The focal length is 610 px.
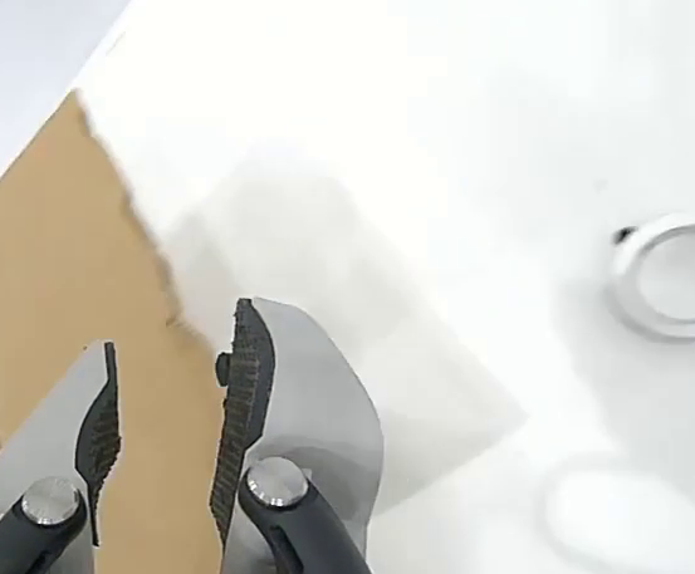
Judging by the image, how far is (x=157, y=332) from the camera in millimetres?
222

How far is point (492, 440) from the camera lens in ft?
0.997

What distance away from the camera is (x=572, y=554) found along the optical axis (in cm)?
28.1

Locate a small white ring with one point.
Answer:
[688,274]

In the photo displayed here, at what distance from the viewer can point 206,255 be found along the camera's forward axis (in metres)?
0.407

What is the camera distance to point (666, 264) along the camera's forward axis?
0.280 meters

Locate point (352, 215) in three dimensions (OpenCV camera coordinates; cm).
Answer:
(-0.1, -4.1, 35.6)

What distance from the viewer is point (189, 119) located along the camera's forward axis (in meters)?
0.429

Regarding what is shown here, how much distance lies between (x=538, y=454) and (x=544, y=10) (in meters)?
0.208

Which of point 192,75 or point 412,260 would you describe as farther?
point 192,75

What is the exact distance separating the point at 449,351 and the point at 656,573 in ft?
0.413

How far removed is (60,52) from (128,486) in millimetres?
1755

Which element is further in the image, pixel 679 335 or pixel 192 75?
pixel 192 75

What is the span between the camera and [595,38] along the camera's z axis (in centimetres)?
30.6

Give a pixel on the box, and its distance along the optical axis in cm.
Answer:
[5,284], 26.3 cm

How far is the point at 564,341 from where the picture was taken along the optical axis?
29.6cm

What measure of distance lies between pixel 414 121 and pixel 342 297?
0.102 m

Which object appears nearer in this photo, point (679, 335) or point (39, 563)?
point (39, 563)

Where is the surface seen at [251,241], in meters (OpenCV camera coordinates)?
(-0.064, -0.030, 0.388)
